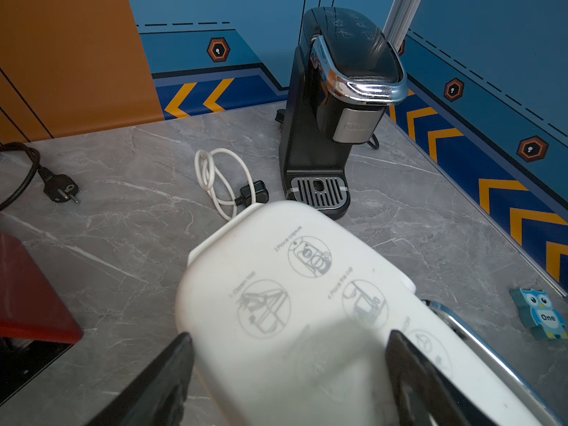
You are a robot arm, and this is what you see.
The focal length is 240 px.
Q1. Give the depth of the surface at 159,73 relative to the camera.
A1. 47.0 cm

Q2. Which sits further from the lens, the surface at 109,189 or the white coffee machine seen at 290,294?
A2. the surface at 109,189

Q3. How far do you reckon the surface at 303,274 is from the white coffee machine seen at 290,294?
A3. 1.1 cm

